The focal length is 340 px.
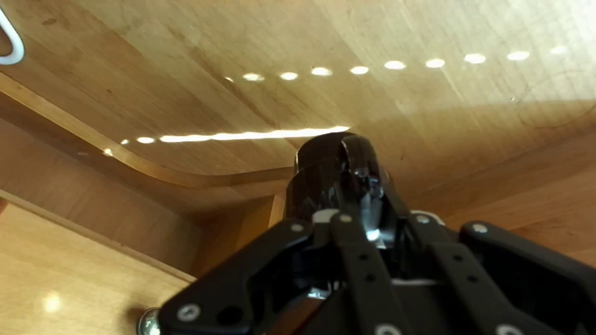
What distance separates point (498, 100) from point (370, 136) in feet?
0.375

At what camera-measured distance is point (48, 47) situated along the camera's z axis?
0.295 m

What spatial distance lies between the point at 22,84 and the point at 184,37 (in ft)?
0.599

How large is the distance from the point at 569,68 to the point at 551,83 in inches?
0.62

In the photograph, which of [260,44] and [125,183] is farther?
[125,183]

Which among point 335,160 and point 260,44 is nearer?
point 335,160

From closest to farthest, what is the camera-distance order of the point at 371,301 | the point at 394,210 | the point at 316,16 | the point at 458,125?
1. the point at 371,301
2. the point at 394,210
3. the point at 316,16
4. the point at 458,125

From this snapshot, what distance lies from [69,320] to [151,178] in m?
0.226

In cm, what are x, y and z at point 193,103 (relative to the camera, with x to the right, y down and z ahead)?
(-10.3, -6.2, 32.9)

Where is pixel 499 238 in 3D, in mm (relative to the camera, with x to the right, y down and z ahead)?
(66, 23, 114)

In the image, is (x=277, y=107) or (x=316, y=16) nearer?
(x=316, y=16)

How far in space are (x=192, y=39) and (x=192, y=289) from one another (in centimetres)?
24.0

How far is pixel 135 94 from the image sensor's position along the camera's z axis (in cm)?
32.6

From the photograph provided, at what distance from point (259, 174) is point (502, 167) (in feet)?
0.842

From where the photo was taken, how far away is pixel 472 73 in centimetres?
27.9

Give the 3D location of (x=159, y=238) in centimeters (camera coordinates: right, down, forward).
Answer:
(-17.3, 8.6, 42.0)

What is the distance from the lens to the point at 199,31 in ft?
0.894

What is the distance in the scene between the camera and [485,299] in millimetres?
79

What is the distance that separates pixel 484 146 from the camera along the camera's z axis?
33.6 centimetres

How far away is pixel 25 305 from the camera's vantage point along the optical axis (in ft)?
0.577

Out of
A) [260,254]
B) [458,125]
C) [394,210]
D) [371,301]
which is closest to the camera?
[371,301]

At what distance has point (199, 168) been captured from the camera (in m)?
0.401

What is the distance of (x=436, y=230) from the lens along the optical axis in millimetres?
120
